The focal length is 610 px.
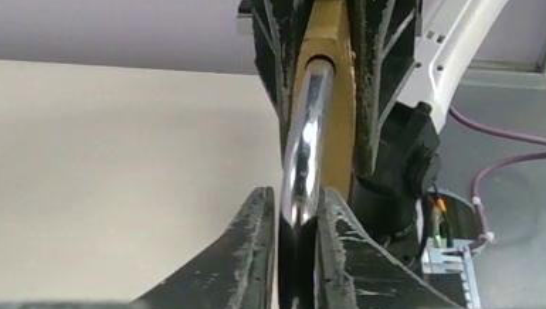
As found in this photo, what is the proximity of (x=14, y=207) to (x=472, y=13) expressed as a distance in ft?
1.571

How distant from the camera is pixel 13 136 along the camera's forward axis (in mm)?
715

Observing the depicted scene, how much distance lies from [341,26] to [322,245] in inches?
3.49

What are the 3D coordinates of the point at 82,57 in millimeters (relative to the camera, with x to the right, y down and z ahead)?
(-269, -139, 875)

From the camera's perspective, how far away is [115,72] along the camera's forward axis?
81.5 cm

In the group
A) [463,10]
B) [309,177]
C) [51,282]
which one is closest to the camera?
[309,177]

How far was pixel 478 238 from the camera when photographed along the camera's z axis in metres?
0.588

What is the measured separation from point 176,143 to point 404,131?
12.09 inches

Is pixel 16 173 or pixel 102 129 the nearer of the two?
pixel 16 173

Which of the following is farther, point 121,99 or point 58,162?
point 121,99

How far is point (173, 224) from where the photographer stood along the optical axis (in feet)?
2.011

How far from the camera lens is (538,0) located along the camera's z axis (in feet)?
2.502

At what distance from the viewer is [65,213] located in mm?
624

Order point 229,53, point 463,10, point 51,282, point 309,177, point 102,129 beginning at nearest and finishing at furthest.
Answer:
point 309,177
point 463,10
point 51,282
point 102,129
point 229,53

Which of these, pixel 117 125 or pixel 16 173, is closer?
pixel 16 173

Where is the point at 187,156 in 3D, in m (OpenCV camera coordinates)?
(-0.094, 0.002, 0.689)

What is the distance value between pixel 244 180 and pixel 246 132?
0.082m

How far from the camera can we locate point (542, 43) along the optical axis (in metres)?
0.802

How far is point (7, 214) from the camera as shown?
0.622 meters

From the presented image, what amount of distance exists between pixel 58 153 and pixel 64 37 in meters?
0.237

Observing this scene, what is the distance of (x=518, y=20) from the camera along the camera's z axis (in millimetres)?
783

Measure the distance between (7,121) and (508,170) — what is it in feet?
1.914

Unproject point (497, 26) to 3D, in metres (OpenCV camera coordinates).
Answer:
(0.299, -0.171, 0.791)
